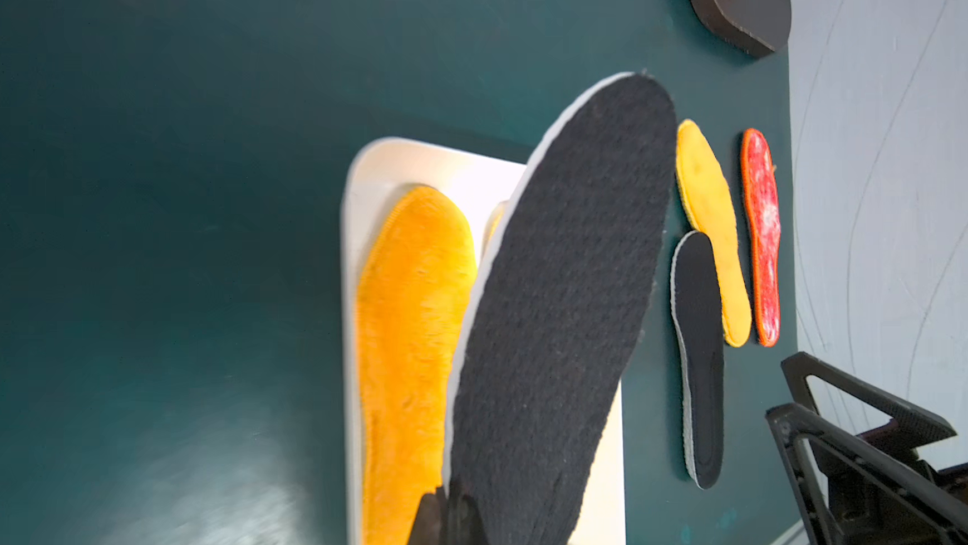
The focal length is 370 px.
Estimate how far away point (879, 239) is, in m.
0.471
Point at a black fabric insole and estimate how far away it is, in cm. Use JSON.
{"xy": [695, 285], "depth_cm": 36.5}
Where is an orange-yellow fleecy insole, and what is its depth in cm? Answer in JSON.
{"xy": [417, 278], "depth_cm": 21.0}
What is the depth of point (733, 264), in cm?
40.2
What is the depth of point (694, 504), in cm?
37.2
